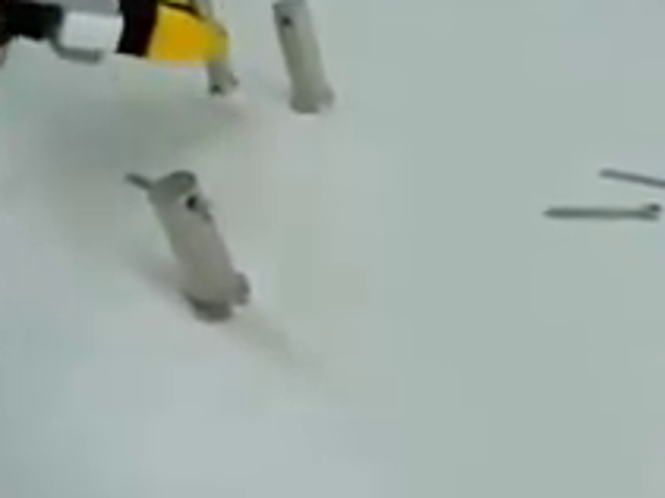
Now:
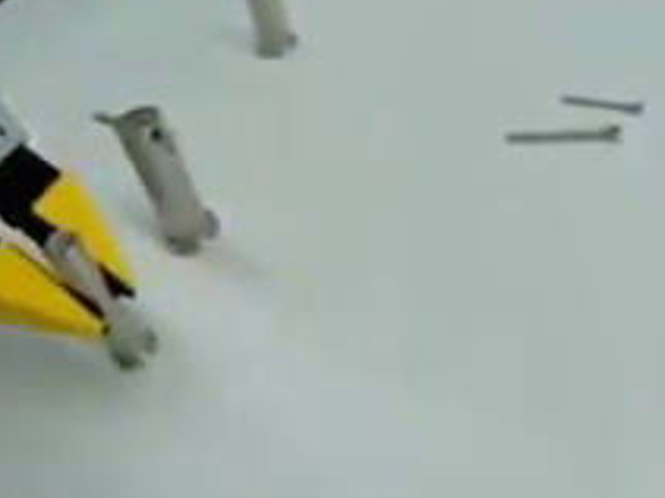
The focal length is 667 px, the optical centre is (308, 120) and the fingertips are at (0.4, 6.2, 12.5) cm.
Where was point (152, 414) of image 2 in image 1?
[171, 475]
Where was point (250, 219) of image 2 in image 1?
[279, 282]
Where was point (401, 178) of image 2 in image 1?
[437, 249]
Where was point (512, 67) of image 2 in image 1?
[547, 132]
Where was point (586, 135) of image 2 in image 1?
[625, 213]
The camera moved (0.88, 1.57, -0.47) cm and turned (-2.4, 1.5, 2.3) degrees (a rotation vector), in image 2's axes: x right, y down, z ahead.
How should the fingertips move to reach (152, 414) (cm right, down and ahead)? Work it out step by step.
Match in image 1: (171, 475)
Lens distortion: too large to triangulate
Estimated depth ≈ 21.5 cm
Right of the camera ≈ -5.5 cm
Down from the camera ≈ 10.4 cm
Offset = (right, down, depth) − fingertips = (-5.5, 10.4, 21.5) − (0.4, 6.2, 12.5) = (-5.9, 4.2, 9.0) cm
Would closing now pinch that exact spot? no
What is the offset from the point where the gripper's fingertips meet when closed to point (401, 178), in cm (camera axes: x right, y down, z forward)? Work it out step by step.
Match in image 1: (437, 249)
Lens distortion: small
Without the rotation = (437, 249) rotated by (2.4, -1.5, -2.3) degrees = (423, 215)
Shift in y = 215 − 178 = 37 px
Pixels from centre = 215 − 120 = 95 px
Depth = (focal length × move down − pixels from centre × move ahead) / shift = (667 × 1.57 − 95 × (-0.47)) / 37 = (1047.19 − (-44.65)) / 37 = 1091.84 / 37 = 29.5 cm
Right of the camera = (x − centre x) × depth / focal length = (401 − 308) × 29.5 / 667 = 4.1 cm
Down from the camera = (y − centre y) × depth / focal length = (178 − 120) × 29.5 / 667 = 2.6 cm
Offset = (right, down, depth) − fingertips = (4.1, 2.6, 29.5) − (0.4, 6.2, 12.5) = (3.7, -3.6, 17.0) cm
Would closing now pinch that exact spot? no
